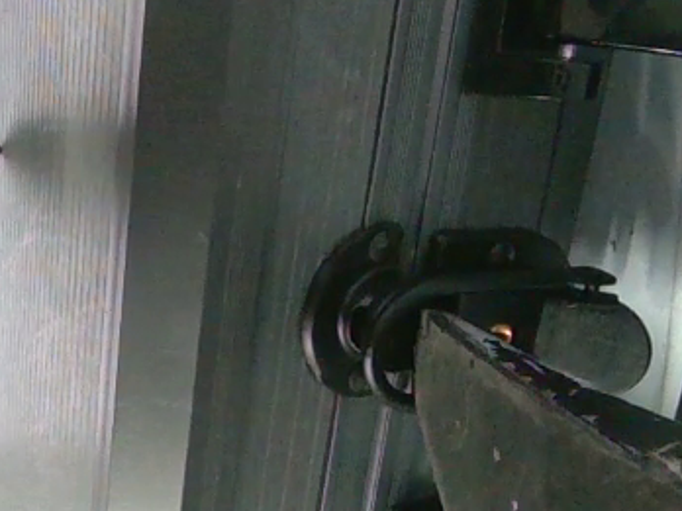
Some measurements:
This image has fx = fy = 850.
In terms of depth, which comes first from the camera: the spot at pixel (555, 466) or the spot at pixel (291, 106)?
In the comparison between the spot at pixel (555, 466) and the spot at pixel (291, 106), the closer to the camera is the spot at pixel (555, 466).
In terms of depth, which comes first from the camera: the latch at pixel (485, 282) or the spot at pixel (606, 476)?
In the comparison between the latch at pixel (485, 282) and the spot at pixel (606, 476), the closer to the camera is the spot at pixel (606, 476).
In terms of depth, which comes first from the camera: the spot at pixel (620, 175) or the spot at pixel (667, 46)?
In the comparison between the spot at pixel (620, 175) and the spot at pixel (667, 46), the closer to the camera is the spot at pixel (667, 46).
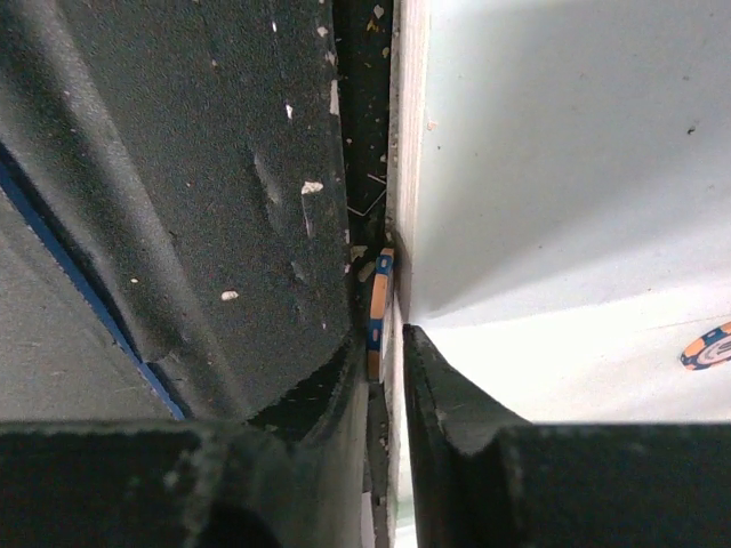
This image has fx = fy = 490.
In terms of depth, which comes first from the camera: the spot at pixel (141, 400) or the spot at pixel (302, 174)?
In the comparison between the spot at pixel (141, 400) and the spot at pixel (302, 174), the closer to the camera is the spot at pixel (302, 174).
